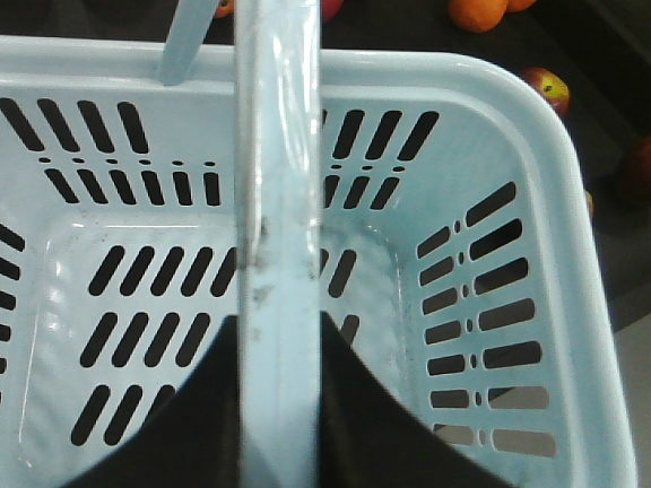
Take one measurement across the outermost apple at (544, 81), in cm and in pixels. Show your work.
Physical size ≈ 5.8 cm
Edge pixels: (529, 67), (568, 105)
Size in the image = √((568 - 529)² + (105 - 67)²) = 54 px
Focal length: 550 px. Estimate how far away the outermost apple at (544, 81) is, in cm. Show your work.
Distance = focal length × physical size / size in the image = 550 × 5.8 / 54 = 59.1 cm
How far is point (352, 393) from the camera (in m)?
0.083
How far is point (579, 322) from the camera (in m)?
0.201
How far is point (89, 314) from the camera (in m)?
0.320
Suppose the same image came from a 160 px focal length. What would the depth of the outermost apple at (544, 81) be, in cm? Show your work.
Distance = focal length × physical size / size in the image = 160 × 5.8 / 54 = 17.2 cm
